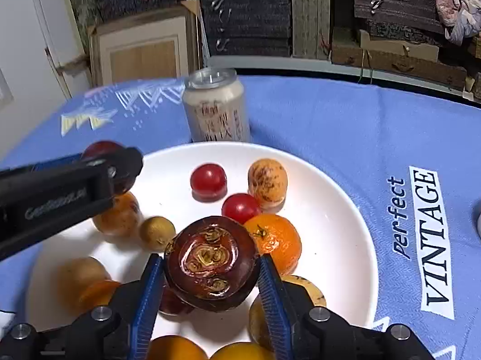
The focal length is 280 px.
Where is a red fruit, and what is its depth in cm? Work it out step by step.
Location: (208, 182)
Endpoints: (208, 163), (208, 201)
Size in pixels = 201 - 163 = 38 px
Real size ~ 3.3 cm
Distance = focal length * real size / size in pixels = 280 * 3.3 / 38 = 24.3 cm
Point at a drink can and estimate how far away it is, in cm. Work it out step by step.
Location: (213, 96)
Endpoints: (185, 110), (244, 102)
Size in pixels = sqrt((244 - 185)**2 + (110 - 102)**2) = 60 px
Real size ~ 5.9 cm
Distance = focal length * real size / size in pixels = 280 * 5.9 / 60 = 27.5 cm
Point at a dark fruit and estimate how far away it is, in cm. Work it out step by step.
Location: (211, 262)
Endpoints: (180, 298), (247, 231)
Size in pixels = sqrt((247 - 180)**2 + (298 - 231)**2) = 95 px
Real size ~ 3.9 cm
Distance = focal length * real size / size in pixels = 280 * 3.9 / 95 = 11.5 cm
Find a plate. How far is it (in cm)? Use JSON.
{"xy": [337, 260], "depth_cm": 17.7}
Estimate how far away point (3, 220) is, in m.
0.066
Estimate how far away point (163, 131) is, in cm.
37.1
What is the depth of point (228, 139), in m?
0.280
